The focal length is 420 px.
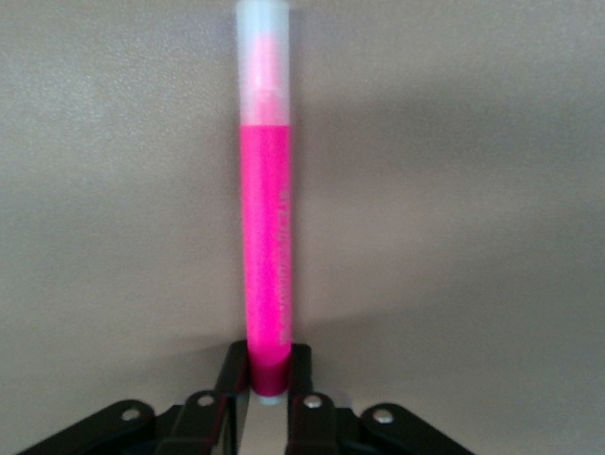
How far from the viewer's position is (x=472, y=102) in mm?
132

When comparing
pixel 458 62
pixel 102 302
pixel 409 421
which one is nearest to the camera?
pixel 409 421

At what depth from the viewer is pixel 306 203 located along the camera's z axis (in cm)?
14.1

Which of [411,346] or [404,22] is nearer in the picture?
[404,22]

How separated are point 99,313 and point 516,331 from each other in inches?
6.00

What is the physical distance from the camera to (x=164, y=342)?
0.15m

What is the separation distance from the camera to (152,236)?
14.5cm

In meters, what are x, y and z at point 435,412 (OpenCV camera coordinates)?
(0.051, 0.071, 0.162)

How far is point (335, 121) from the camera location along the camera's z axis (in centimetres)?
13.4

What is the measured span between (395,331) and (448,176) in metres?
0.06

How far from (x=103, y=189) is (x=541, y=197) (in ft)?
0.48

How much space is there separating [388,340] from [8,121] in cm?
15.0

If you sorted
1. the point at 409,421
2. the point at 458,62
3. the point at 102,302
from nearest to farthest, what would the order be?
the point at 409,421 < the point at 458,62 < the point at 102,302

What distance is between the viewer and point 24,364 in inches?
6.23

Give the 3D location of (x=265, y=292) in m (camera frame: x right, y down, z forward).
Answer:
(-0.012, 0.021, 0.137)

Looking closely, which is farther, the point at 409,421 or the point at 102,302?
the point at 102,302

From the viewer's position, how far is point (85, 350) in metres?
0.16

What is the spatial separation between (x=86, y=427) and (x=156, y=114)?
0.09m

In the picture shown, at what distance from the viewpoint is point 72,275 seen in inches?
5.85

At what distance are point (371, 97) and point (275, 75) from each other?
0.103 feet

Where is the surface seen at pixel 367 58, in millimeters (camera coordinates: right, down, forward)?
(20, -53, 129)

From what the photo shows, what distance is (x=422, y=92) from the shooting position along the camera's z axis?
132mm

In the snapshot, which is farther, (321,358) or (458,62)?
(321,358)
